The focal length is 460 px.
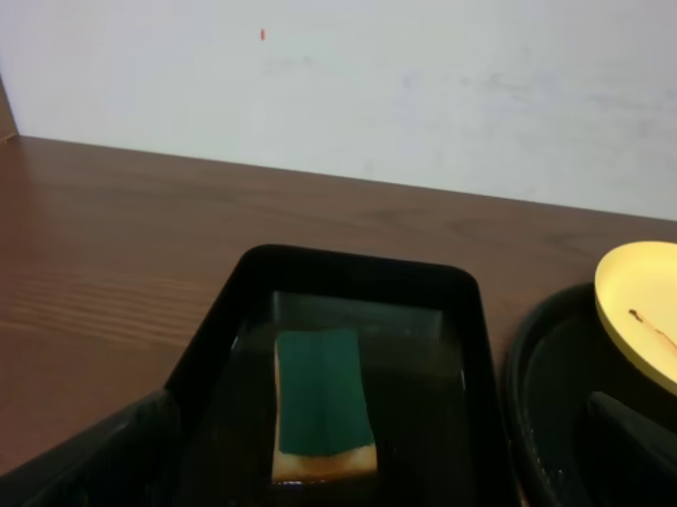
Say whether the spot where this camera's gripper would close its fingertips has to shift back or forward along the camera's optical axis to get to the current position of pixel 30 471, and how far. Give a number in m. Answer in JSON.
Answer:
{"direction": "back", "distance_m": 0.031}

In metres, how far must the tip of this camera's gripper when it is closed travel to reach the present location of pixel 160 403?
0.042

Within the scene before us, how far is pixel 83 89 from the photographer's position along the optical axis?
62.7cm

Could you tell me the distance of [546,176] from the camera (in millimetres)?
574

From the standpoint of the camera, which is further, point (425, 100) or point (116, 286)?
point (425, 100)

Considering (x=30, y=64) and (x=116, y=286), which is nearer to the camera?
(x=116, y=286)

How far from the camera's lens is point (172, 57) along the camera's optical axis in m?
0.584

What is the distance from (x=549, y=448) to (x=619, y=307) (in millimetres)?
162

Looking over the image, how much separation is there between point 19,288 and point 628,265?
0.522m

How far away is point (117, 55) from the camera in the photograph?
0.596 metres

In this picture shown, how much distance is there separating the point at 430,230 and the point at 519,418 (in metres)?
0.262

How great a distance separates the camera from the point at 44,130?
669 millimetres

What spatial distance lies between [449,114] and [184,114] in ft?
1.132

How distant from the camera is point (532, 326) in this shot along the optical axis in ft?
1.166

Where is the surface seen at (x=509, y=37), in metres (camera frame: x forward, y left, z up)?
(0.501, -0.194, 0.246)

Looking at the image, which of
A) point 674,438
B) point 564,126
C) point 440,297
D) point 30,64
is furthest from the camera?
point 30,64

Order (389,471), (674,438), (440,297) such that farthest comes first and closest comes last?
(440,297) → (389,471) → (674,438)

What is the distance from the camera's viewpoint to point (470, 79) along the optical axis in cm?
53.2

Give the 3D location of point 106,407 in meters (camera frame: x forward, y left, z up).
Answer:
(0.291, 0.140, -0.094)

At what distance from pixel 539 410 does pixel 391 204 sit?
1.045 ft

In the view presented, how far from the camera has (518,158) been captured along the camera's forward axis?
1.868ft

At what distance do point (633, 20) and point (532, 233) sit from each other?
0.255 metres

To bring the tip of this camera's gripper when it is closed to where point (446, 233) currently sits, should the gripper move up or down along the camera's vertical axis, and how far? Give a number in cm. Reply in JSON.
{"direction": "up", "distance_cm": 5.7}

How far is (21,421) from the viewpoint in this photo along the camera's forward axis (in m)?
0.280

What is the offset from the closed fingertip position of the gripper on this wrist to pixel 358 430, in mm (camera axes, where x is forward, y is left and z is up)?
(151, -4, -62)

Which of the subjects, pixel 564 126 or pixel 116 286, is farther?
pixel 564 126

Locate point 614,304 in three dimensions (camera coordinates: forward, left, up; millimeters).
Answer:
(367, -234, -44)
